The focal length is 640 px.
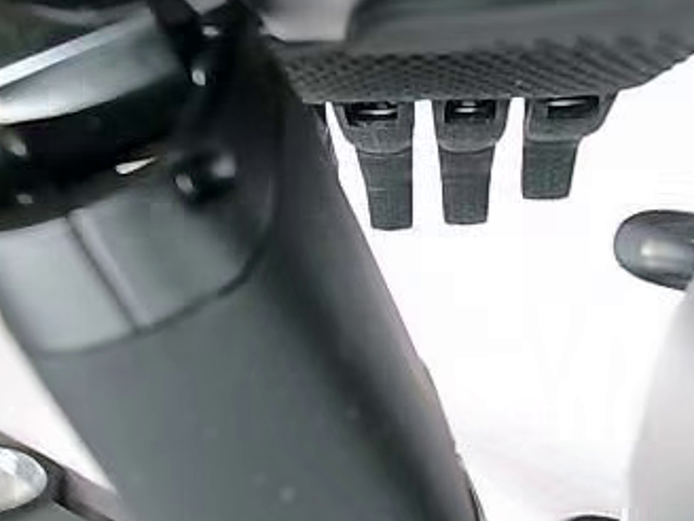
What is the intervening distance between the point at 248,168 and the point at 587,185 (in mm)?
518

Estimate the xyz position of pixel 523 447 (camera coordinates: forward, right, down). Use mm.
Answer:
(567, 161, 172)

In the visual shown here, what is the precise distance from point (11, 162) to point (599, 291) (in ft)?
1.752

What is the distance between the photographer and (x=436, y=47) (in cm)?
7.4

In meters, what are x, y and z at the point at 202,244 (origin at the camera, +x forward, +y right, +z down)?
(0.062, -0.014, -0.001)

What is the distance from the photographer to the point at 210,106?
0.203 feet

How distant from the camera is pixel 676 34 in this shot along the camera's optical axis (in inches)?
2.81

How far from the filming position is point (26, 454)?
0.859 meters

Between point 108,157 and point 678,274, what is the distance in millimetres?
502

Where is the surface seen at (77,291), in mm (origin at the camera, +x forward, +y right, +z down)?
(61, -25, 3)

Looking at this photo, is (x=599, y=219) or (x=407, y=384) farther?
(x=599, y=219)

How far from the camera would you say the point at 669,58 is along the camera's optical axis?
0.080 meters

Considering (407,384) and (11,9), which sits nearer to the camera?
(11,9)

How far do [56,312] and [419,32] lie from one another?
0.046 m

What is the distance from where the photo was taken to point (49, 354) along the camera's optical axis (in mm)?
65

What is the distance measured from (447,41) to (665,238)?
0.480 m

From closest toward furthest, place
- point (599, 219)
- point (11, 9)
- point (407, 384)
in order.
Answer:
point (11, 9) < point (407, 384) < point (599, 219)

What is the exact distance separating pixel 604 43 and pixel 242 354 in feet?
0.178

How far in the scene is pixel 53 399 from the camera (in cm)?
6.9

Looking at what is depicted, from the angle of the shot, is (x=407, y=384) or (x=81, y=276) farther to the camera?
(x=407, y=384)

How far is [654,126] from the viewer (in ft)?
1.679

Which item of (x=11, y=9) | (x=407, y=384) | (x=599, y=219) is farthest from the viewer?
(x=599, y=219)

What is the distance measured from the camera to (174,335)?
0.064 meters
